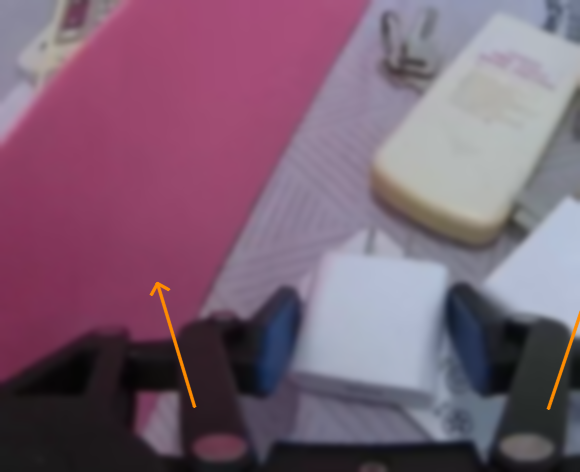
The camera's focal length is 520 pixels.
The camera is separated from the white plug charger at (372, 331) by 5.0 inches.
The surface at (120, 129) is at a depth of 4.9 inches.
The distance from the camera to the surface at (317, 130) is 8.9 inches.
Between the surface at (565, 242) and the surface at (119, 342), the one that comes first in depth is the surface at (119, 342).
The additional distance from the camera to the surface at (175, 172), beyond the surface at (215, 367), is 2.7 inches.
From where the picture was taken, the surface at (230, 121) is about 6.8 inches away.
